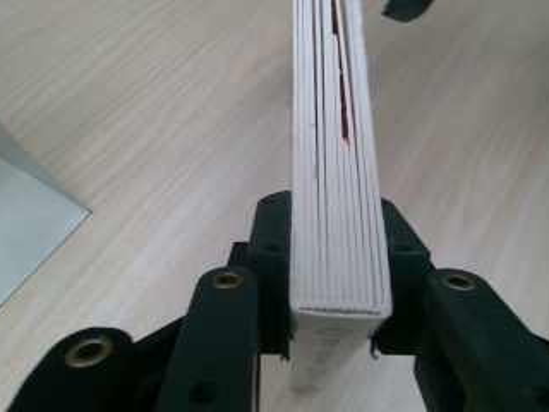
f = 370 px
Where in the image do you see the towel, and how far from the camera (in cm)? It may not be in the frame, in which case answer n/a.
n/a
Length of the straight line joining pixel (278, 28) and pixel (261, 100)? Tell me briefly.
It's about 8cm.
